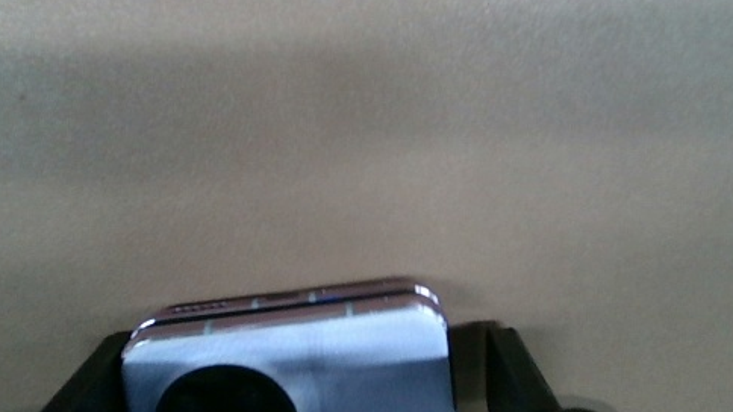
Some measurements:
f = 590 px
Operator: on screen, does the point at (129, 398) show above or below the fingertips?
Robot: below
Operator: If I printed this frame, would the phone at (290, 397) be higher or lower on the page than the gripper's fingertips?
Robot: lower
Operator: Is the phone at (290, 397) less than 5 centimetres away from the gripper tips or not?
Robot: yes
